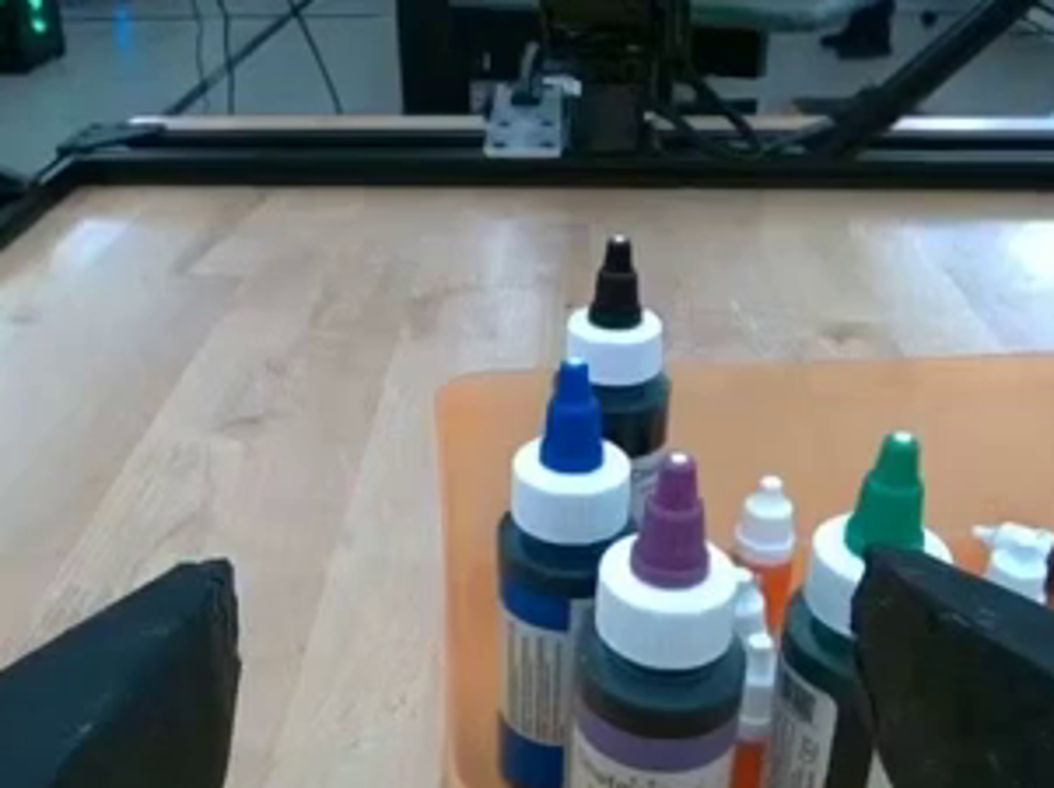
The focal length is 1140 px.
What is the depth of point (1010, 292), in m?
0.577
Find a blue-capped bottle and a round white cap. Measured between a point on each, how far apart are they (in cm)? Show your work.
Blue-capped bottle: pixel (565, 523), depth ≈ 25.3 cm
Round white cap: pixel (618, 351), depth ≈ 31.6 cm
Offset across the image ≈ 4.6 cm
Depth offset = 31.6 - 25.3 = 6.3 cm
Distance = sqrt(offset across the image^2 + depth offset^2) = sqrt(4.6^2 + 6.3^2) = 7.8 cm
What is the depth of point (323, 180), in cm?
76.7
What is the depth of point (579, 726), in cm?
24.0
